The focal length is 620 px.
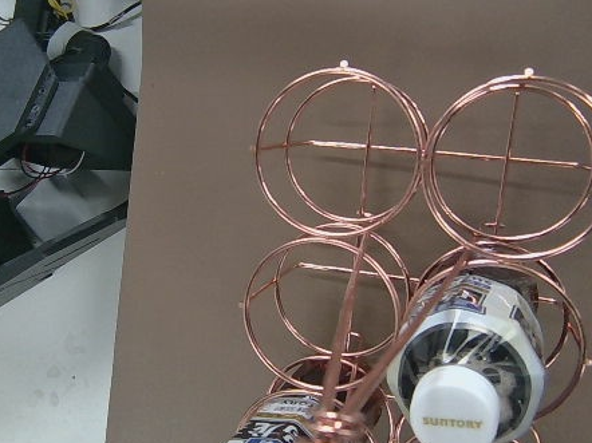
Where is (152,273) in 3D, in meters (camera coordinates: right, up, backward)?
(-0.115, -0.042, -0.489)

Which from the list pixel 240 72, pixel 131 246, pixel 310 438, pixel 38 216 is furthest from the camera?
pixel 38 216

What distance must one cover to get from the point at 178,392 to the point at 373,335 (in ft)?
0.543

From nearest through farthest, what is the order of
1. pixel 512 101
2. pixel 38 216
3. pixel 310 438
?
pixel 310 438, pixel 512 101, pixel 38 216

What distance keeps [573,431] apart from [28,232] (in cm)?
49.9

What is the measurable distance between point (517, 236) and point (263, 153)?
0.613ft

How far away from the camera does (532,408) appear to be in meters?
0.284

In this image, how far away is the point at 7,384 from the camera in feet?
2.139

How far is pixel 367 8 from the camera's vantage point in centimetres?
43.5

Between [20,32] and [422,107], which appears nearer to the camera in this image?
[422,107]

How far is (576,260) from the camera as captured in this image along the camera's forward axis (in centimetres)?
43.4

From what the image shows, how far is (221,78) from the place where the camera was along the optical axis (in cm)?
45.9

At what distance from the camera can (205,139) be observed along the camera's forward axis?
0.467m

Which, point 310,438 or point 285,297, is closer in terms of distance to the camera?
point 310,438

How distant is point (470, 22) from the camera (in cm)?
42.5

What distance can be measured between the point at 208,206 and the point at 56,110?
134mm

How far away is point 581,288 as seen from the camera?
436 millimetres

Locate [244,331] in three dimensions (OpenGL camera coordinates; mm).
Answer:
(-40, -86, -482)

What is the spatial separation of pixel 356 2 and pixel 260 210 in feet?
0.528

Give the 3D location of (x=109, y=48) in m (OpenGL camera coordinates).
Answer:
(-0.172, 0.159, -0.568)

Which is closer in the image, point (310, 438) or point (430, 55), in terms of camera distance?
point (310, 438)

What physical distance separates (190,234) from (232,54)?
0.139 m

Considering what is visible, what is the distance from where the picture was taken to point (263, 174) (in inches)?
18.22
